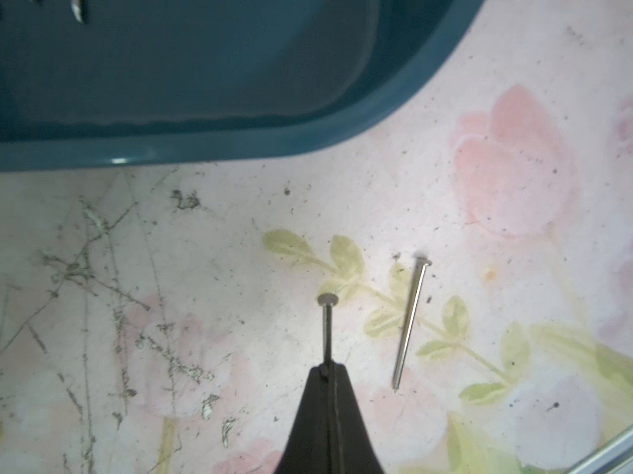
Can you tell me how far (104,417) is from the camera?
0.160m

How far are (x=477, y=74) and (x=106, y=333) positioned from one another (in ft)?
0.709

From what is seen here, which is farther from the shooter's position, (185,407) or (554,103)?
(185,407)

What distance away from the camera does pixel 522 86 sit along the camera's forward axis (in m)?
0.111

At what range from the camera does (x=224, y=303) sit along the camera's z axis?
0.141 m

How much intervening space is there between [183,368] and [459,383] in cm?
15.4

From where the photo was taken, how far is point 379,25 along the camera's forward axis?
0.338 ft

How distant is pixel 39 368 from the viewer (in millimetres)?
153

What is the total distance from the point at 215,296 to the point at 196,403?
0.211ft

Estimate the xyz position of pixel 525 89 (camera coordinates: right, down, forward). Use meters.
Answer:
(0.092, -0.061, 0.111)

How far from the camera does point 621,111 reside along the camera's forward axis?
11.2 cm

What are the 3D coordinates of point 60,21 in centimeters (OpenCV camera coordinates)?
(-10.1, -8.0, 10.9)

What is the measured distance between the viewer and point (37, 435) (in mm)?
165

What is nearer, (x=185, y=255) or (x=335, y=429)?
(x=335, y=429)

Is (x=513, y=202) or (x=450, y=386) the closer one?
(x=513, y=202)

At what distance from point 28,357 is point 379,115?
0.212 m

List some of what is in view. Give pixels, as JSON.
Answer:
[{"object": "storage box", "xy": [239, 151]}]

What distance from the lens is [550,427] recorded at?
15.4 centimetres
